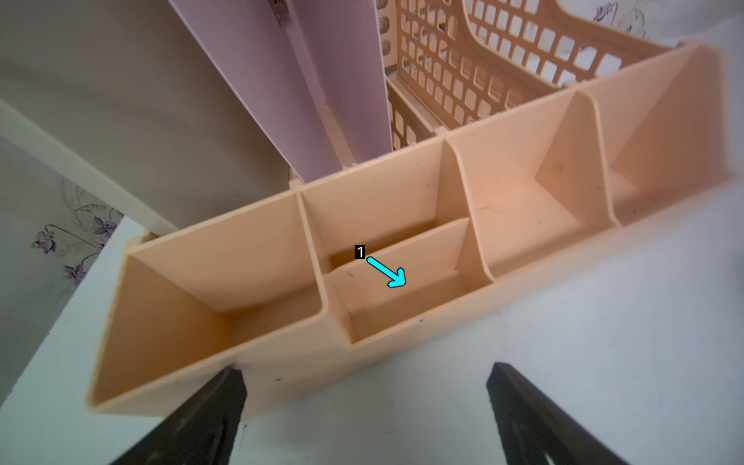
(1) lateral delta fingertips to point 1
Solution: Should be 21 mm right.
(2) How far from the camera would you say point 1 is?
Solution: Depth: 159 mm.
